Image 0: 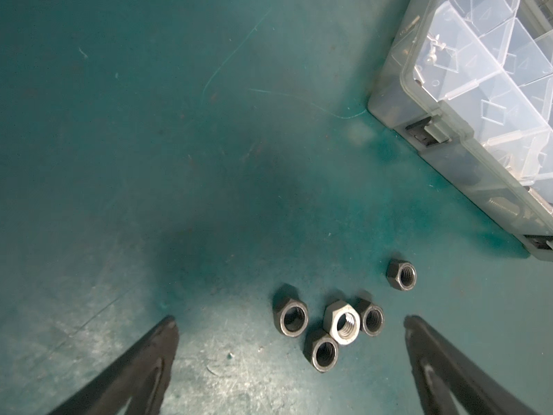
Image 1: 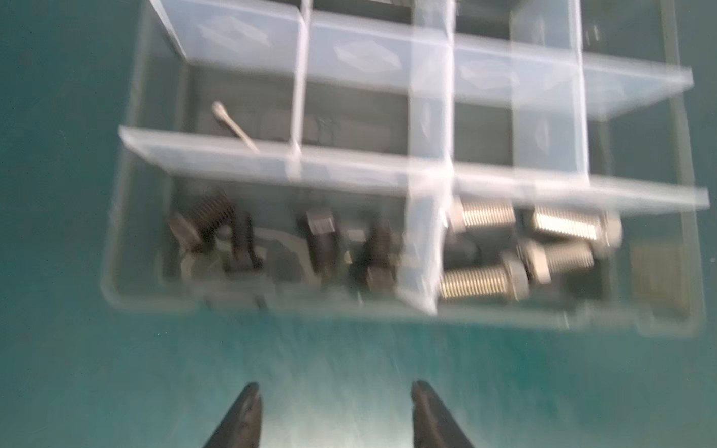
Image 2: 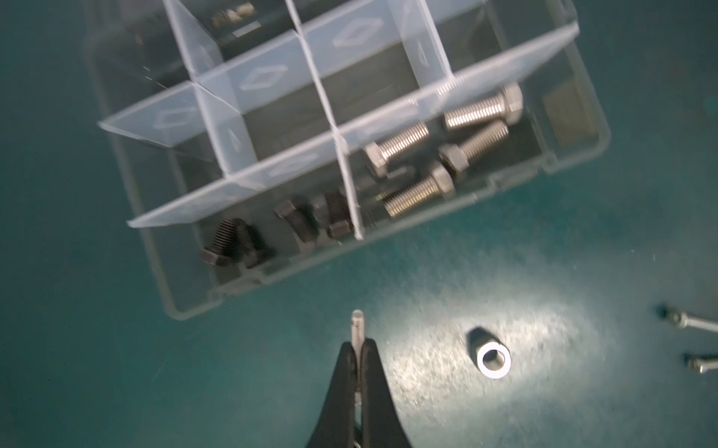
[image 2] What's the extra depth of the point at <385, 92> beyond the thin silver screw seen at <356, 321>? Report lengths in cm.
about 10.8 cm

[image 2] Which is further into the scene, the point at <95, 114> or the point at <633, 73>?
the point at <95, 114>

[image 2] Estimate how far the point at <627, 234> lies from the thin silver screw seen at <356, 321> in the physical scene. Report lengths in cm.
about 22.5 cm

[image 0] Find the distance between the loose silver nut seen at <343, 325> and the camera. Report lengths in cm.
about 17.2 cm

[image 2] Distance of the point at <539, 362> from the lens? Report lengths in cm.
about 19.3 cm

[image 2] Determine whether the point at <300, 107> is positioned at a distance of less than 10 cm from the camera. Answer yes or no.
no

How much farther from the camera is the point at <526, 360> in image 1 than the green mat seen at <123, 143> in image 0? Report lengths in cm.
8.9 cm

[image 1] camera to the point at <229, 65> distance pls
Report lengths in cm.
about 19.6 cm

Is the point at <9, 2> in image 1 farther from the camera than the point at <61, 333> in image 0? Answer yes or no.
yes

